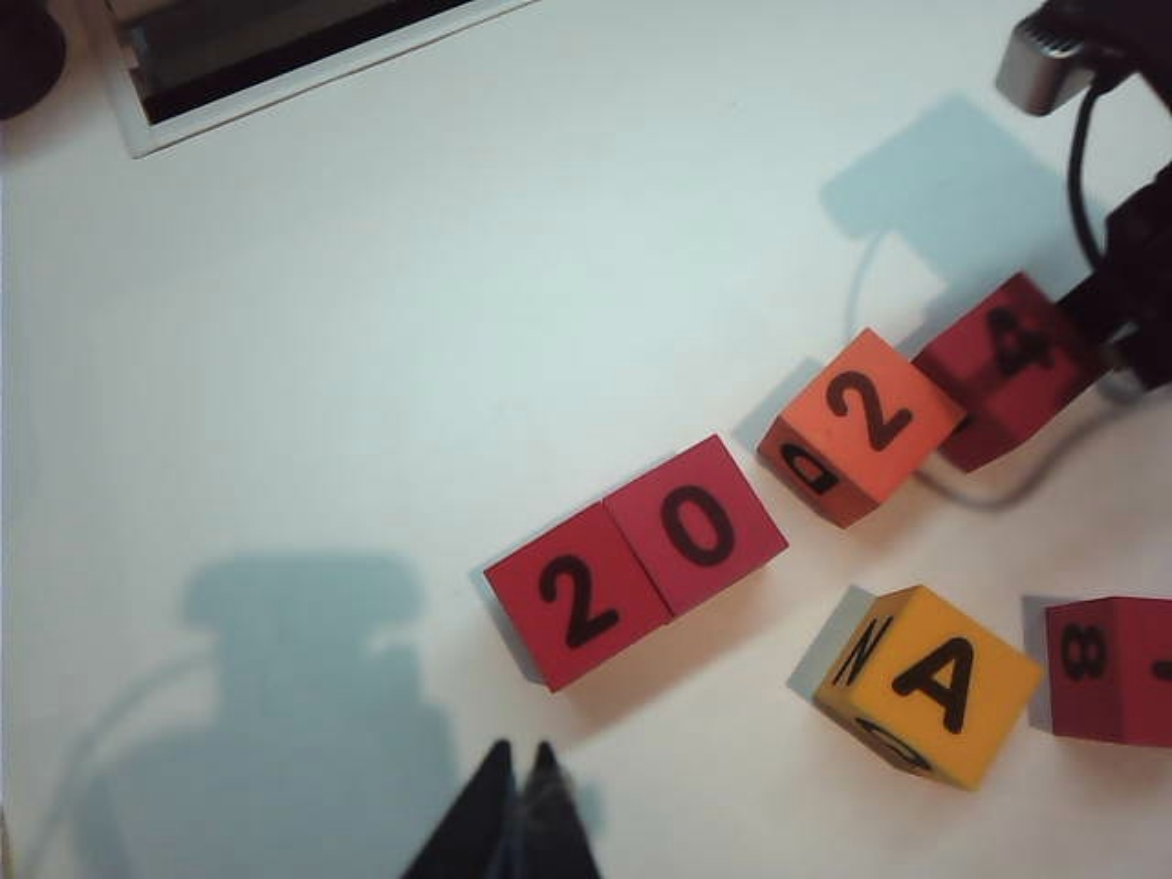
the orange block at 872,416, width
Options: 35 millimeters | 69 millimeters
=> 69 millimeters
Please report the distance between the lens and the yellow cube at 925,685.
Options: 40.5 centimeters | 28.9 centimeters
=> 28.9 centimeters
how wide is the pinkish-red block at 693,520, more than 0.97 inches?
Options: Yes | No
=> Yes
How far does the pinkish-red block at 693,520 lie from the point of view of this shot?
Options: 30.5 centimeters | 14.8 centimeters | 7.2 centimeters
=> 30.5 centimeters
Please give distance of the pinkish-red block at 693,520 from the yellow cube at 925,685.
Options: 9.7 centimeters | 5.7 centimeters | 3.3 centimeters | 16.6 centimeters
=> 9.7 centimeters
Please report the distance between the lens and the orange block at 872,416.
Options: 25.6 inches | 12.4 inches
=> 12.4 inches
